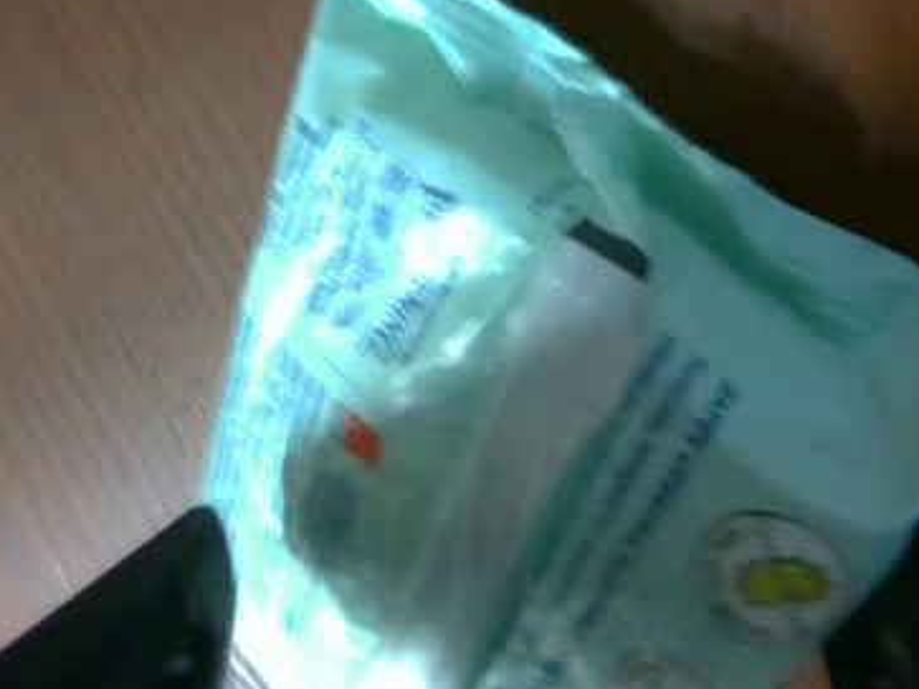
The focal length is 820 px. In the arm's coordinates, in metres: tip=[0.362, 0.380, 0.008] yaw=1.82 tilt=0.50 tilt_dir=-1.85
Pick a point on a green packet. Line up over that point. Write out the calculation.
Green packet: at (616, 404)
Going straight down, the gripper lands at: (552, 503)
Gap right in the image ≈ 0.018 m
Gap up in the image ≈ 0.027 m
Image right, in the arm's axes = (cos(yaw), sin(yaw)) = (cos(1.82), sin(1.82)) = (-0.247, 0.969)
Image up, in the arm's axes = (-sin(yaw), cos(yaw)) = (-0.969, -0.247)
Move = gap right × image right + gap up × image up = 0.018 × (-0.247, 0.969) + 0.027 × (-0.969, -0.247) = (-0.031, 0.011) m
New position = tip + move = (0.362, 0.380) + (-0.031, 0.011) = (0.331, 0.391) m
Distance to move = √((-0.031)² + 0.011²) = 0.033 m
Lined up before the move (within 0.02 m)? 0.033 ≥ 0.02, so no
